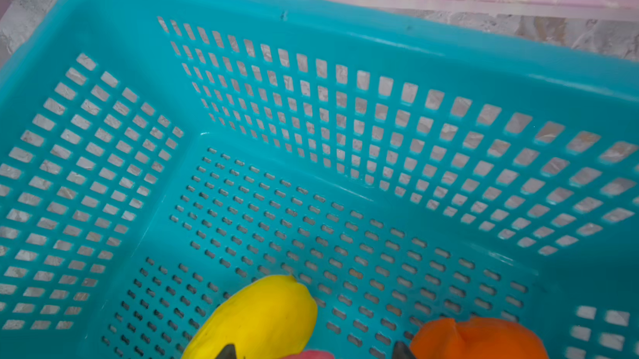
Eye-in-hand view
finger-to-yellow fruit located at <264, 320> gap - 0.044m
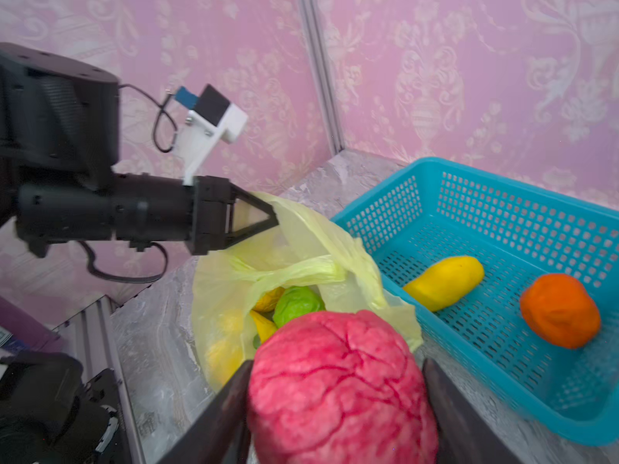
finger-to-orange fruit located at <560, 314> gap - 0.305m
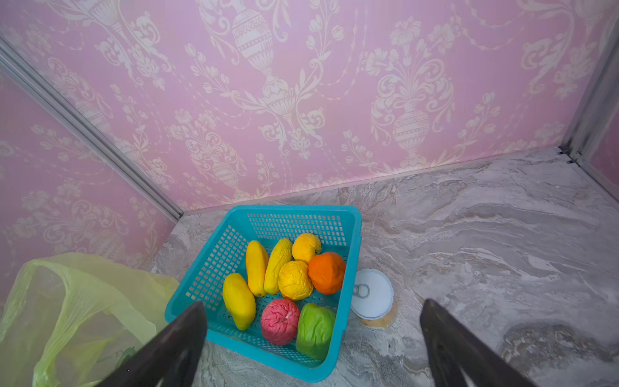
finger-to-long yellow fruit located at <256, 257> gap - 0.436m
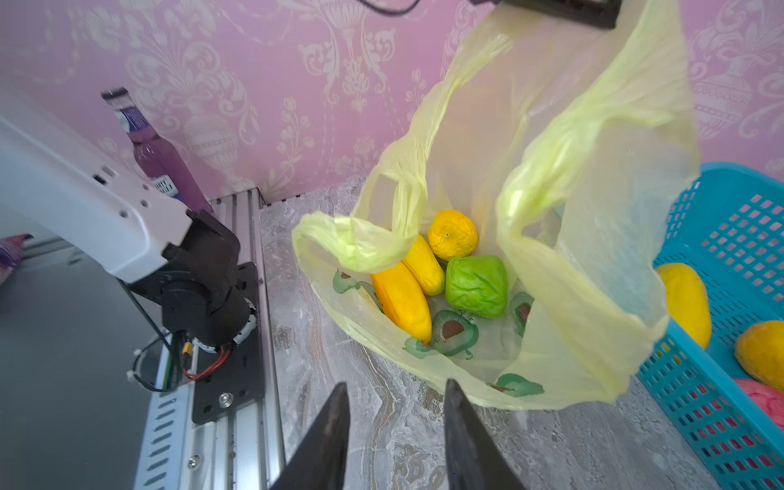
finger-to-green fruit located at <477, 272> gap - 0.245m
